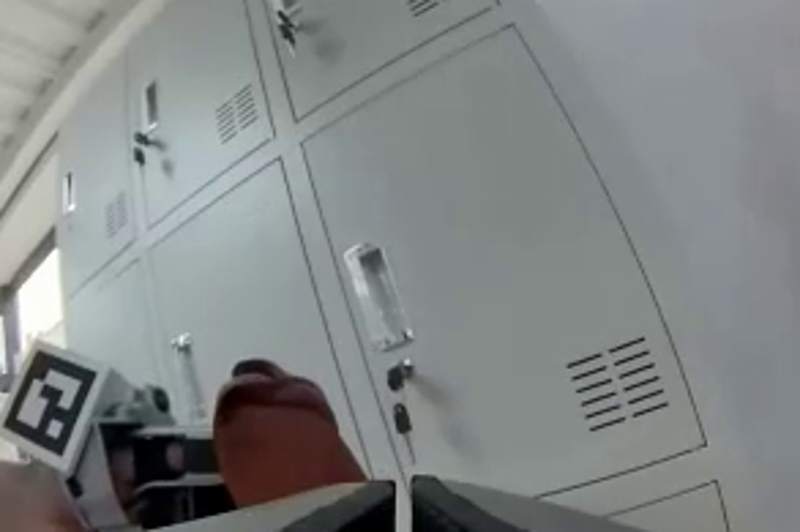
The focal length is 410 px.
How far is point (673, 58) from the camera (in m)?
0.641
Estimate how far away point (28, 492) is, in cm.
17.4
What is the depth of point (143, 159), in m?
0.583
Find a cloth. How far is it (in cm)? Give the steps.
Position in the image: (279, 432)
Edge pixels: (213, 440), (331, 414)
Apparent size = sqrt((331 - 213)**2 + (440 - 414)**2) = 121 px
True size ~ 6.5 cm
Distance from the camera = focal length * true size / apparent size = 410 * 6.5 / 121 = 22.0 cm
